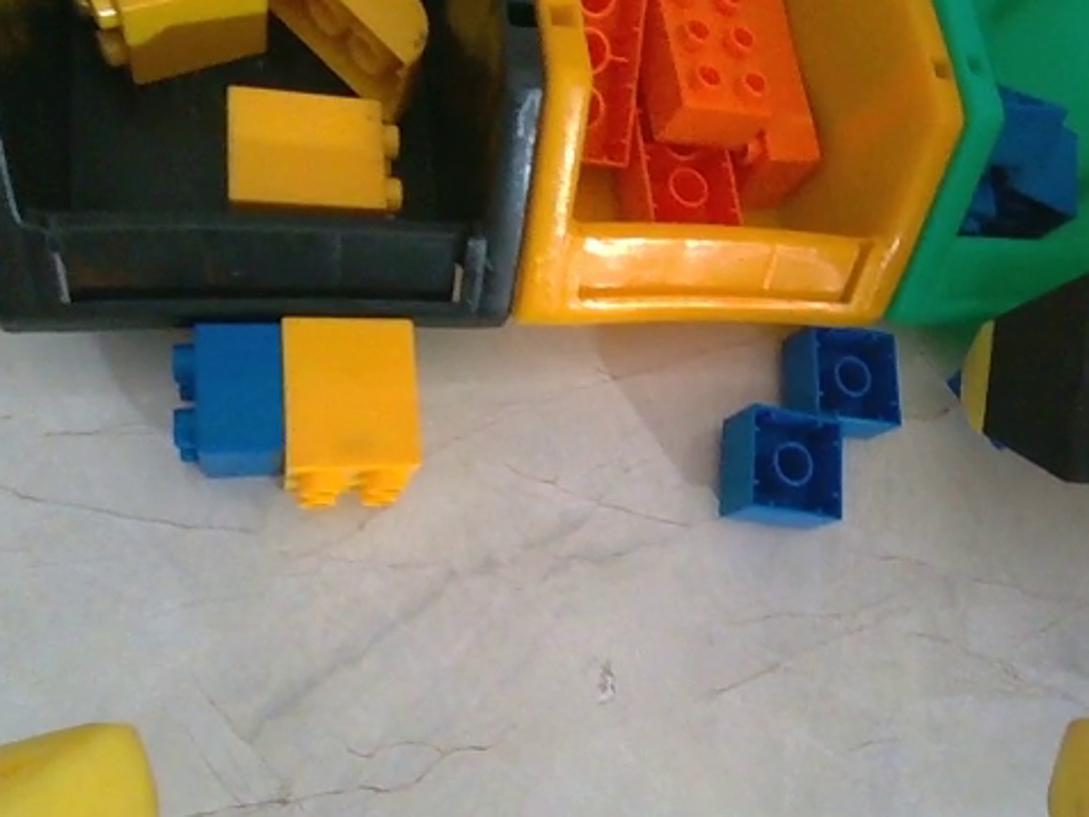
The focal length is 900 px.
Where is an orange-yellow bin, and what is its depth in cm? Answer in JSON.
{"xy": [822, 262], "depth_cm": 26.5}
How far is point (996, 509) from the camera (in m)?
0.317
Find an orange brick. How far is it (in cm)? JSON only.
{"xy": [776, 163], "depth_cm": 28.2}
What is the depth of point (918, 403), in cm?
31.8
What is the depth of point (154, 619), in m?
0.220
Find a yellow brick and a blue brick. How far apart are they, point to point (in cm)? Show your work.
Yellow brick: at (355, 438), depth: about 21.6 cm
Blue brick: at (227, 369), depth: about 21.1 cm
Difference in the image plane: about 3.3 cm
Depth difference = 21.6 - 21.1 = 0.5 cm
Distance = sqrt(difference in the image plane^2 + depth difference^2) = sqrt(3.3^2 + 0.5^2) = 3.3 cm
